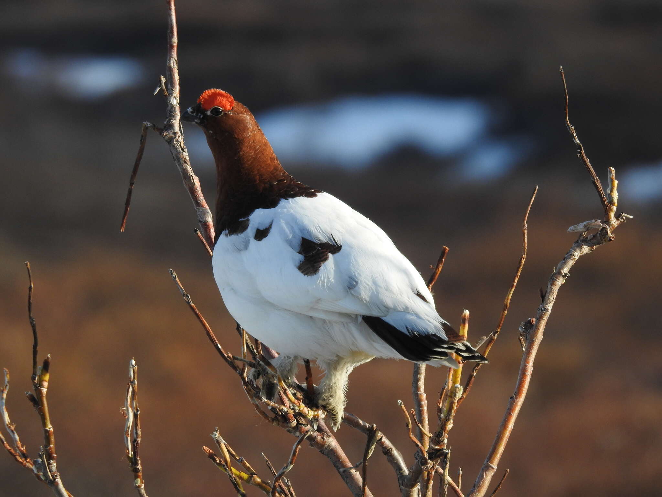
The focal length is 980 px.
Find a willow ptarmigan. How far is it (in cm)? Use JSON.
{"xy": [312, 266], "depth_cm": 85.4}
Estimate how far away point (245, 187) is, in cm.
98.7
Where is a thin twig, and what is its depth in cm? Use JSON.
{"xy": [505, 302], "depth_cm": 82.9}
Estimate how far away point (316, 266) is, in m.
0.85
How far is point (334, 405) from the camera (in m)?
0.91
